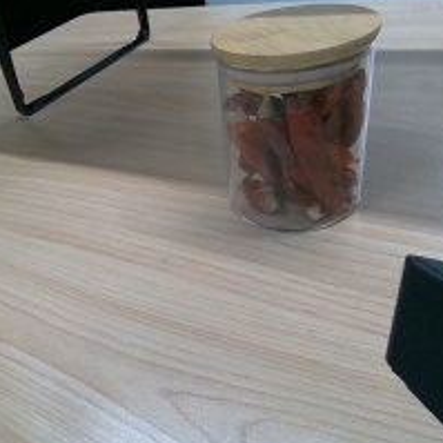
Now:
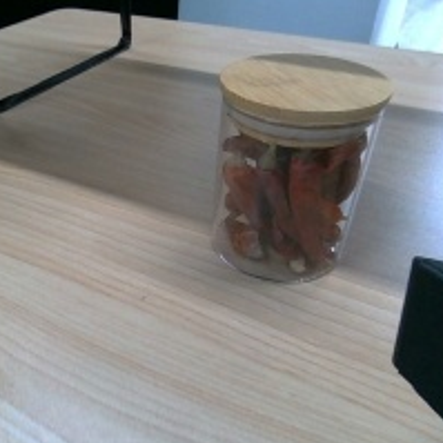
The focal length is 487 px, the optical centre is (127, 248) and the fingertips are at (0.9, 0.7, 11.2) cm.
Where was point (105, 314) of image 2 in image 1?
[129, 278]
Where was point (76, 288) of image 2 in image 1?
[102, 258]
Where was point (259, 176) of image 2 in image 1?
[261, 128]
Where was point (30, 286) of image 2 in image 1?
[60, 261]
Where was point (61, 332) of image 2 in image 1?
[89, 298]
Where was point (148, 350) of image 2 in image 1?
[169, 305]
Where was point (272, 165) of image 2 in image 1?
[269, 114]
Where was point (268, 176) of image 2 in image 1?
[268, 126]
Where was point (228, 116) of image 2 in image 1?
[225, 76]
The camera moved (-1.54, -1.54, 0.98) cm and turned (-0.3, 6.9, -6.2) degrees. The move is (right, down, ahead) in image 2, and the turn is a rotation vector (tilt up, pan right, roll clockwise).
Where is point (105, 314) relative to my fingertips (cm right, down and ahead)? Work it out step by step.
Match in image 1: (129, 278)
Lens distortion: small
With the camera's turn undone = (129, 278) rotated by (0.3, -6.9, 6.2) degrees = (67, 273)
Disparity in y = 273 - 314 = -41 px
Pixels from centre = 273 - 248 = 25 px
Depth = (focal length * move down - pixels from centre * move ahead) / disparity = (487 * (-1.54) - 25 * 0.98) / (-41) = (-749.98 - 24.5) / (-41) = -774.48 / (-41) = 18.9 cm
Right of the camera = (x - centre x) * depth / focal length = (105 - 127) * 18.9 / 487 = -0.9 cm
Down from the camera = (y - centre y) * depth / focal length = (314 - 248) * 18.9 / 487 = 2.6 cm
From the fingertips = (right, down, depth) - fingertips = (-0.9, 2.6, 18.9) - (0.9, 0.7, 11.2) = (-1.8, 1.9, 7.7) cm
If I closed now, would that point be between the fingertips? no
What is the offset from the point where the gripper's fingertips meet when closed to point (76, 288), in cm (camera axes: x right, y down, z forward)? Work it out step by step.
Match in image 1: (102, 258)
Lens distortion: small
With the camera's turn undone = (102, 258) rotated by (0.3, -6.9, 6.2) degrees = (42, 250)
Disparity in y = 250 - 288 = -38 px
Pixels from centre = 250 - 248 = 2 px
Depth = (focal length * move down - pixels from centre * move ahead) / disparity = (487 * (-1.54) - 2 * 0.98) / (-38) = (-749.98 - 1.96) / (-38) = -751.94 / (-38) = 19.8 cm
Right of the camera = (x - centre x) * depth / focal length = (76 - 127) * 19.8 / 487 = -2.1 cm
Down from the camera = (y - centre y) * depth / focal length = (288 - 248) * 19.8 / 487 = 1.6 cm
From the fingertips = (right, down, depth) - fingertips = (-2.1, 1.6, 19.8) - (0.9, 0.7, 11.2) = (-3.0, 0.9, 8.6) cm
If I closed now, would that point be between the fingertips? no
